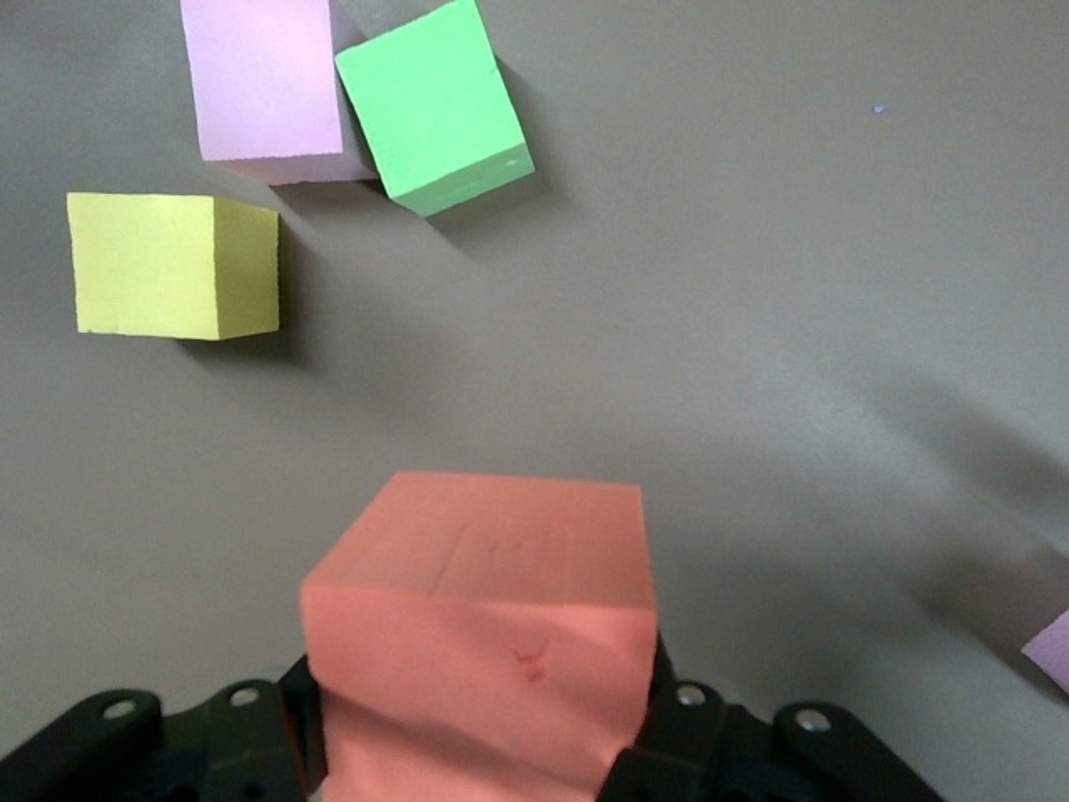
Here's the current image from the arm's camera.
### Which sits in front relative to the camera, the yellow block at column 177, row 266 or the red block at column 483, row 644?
That's the red block.

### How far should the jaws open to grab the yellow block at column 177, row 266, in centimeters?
Maybe 5.9cm.

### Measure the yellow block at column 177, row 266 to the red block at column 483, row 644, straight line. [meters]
Estimated: 0.238m.

